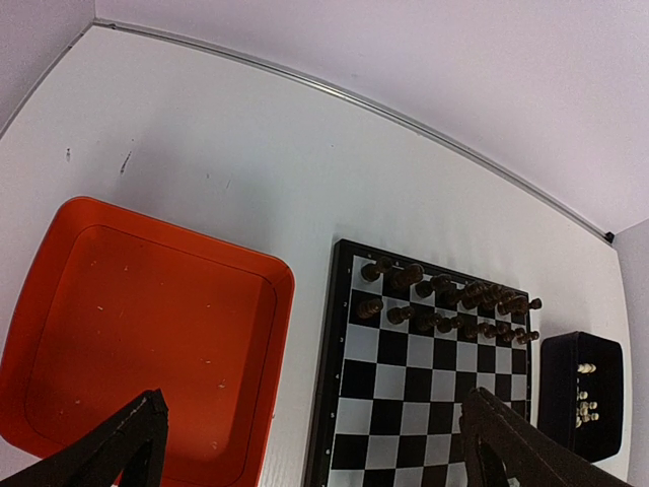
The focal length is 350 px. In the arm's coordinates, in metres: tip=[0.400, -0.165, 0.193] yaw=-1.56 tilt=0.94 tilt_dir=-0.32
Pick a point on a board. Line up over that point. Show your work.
Board: pixel (395, 383)
Spot straight below the gripper: (222, 393)
Offset right in the image ≈ 0.150 m
Offset up in the image ≈ 0.008 m
Image right, in the arm's axes = (cos(yaw), sin(yaw)) = (cos(-1.56), sin(-1.56)) = (0.011, -1.000)
Image up, in the arm's axes = (-sin(yaw), cos(yaw)) = (1.000, 0.011)
Move = offset right × image right + offset up × image up = 0.150 × (0.011, -1.000) + 0.008 × (1.000, 0.011) = (0.010, -0.150) m
Goal = tip + move = (0.400, -0.165) + (0.010, -0.150) = (0.410, -0.315) m
Length of the move = √(0.010² + (-0.150)²) = 0.150 m
Lined up before moving (within 0.02 m)? 0.150 ≥ 0.02, so no
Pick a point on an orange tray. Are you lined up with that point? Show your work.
Orange tray: pixel (136, 303)
Spot straight below the gripper: (222, 393)
Offset right in the image ≈ -0.074 m
Offset up in the image ≈ 0.064 m
Image right, in the arm's axes = (cos(yaw), sin(yaw)) = (cos(-1.56), sin(-1.56)) = (0.011, -1.000)
Image up, in the arm's axes = (-sin(yaw), cos(yaw)) = (1.000, 0.011)
Move = offset right × image right + offset up × image up = -0.074 × (0.011, -1.000) + 0.064 × (1.000, 0.011) = (0.063, 0.075) m
Goal = tip + move = (0.400, -0.165) + (0.063, 0.075) = (0.463, -0.090) m
Length of the move = √(0.063² + 0.075²) = 0.098 m
Lined up (within 0.02 m)? 0.098 ≥ 0.02, so no
